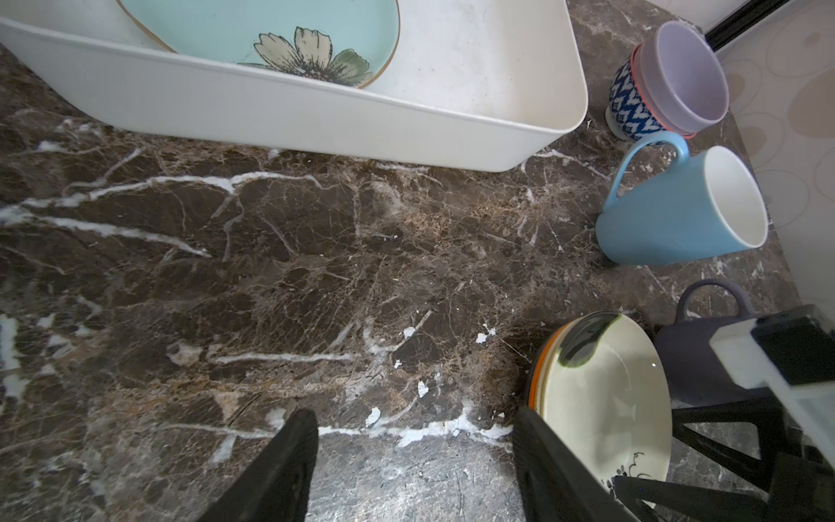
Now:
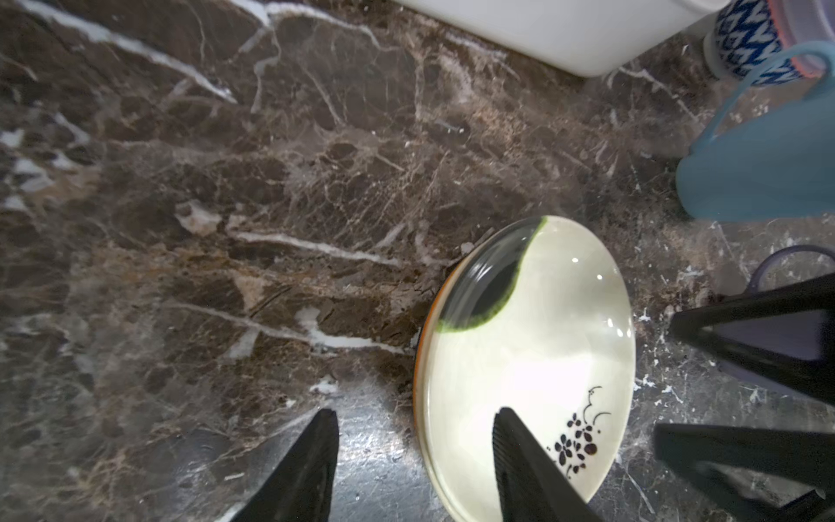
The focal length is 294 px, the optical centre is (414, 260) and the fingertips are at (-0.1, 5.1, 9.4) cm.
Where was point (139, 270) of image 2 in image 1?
[139, 403]
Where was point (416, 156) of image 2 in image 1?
[358, 265]
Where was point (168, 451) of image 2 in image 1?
out of view
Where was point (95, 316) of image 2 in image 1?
[106, 447]
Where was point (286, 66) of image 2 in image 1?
[248, 220]
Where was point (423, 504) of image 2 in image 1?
out of view
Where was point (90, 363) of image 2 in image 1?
[102, 486]
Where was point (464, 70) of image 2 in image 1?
[394, 188]
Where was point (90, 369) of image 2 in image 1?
[103, 491]
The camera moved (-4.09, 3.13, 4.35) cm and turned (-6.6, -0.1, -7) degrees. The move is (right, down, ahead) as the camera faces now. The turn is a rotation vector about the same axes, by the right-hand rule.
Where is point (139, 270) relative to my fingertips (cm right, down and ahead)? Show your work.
Same point in image 1: (139, 403)
Lens distortion: small, but non-square pixels can throw off triangulation
Depth ≈ 12.1 cm
Right of the camera = (x - centre x) × depth / focal length = (139 - 414) × 12.1 / 294 = -11.3 cm
Down from the camera = (y - centre y) × depth / focal length = (270 - 260) × 12.1 / 294 = 0.4 cm
Offset = (right, down, depth) - fingertips = (-11.3, 0.4, 12.1) - (-0.1, 5.1, 9.4) = (-11.2, -4.7, 2.7) cm
Is that point where the fingertips would close? no
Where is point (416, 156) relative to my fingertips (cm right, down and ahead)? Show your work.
Same point in image 1: (358, 265)
Lens distortion: small, but non-square pixels can throw off triangulation
Depth ≈ 17.4 cm
Right of the camera ≈ 0.1 cm
Down from the camera ≈ -5.8 cm
Offset = (right, down, depth) - fingertips = (0.1, -5.8, 17.4) - (-0.1, 5.1, 9.4) = (0.2, -10.9, 8.0) cm
Is that point where the fingertips would close? no
